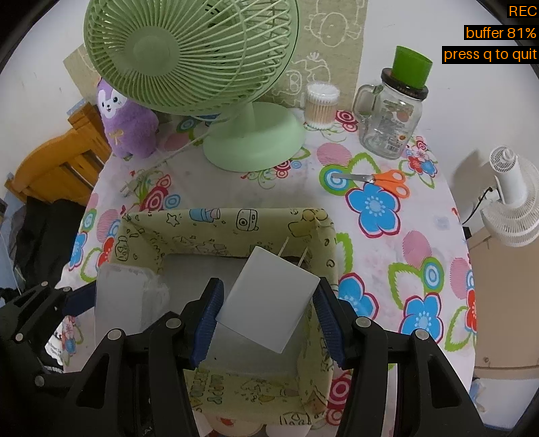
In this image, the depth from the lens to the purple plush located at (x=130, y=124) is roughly 27.5 cm.
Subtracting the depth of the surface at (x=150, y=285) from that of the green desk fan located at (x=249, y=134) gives 18.5 cm.
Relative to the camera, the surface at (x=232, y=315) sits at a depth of 9.5 cm.
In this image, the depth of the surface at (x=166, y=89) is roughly 13.8 cm.
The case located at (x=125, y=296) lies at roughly 10.7 cm from the camera.
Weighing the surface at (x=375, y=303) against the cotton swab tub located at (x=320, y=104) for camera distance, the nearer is the surface at (x=375, y=303).
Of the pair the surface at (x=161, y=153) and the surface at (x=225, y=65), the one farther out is the surface at (x=161, y=153).
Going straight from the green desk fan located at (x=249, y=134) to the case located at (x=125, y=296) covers 27.8 cm.
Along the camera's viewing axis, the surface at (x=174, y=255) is 23.7 cm out.
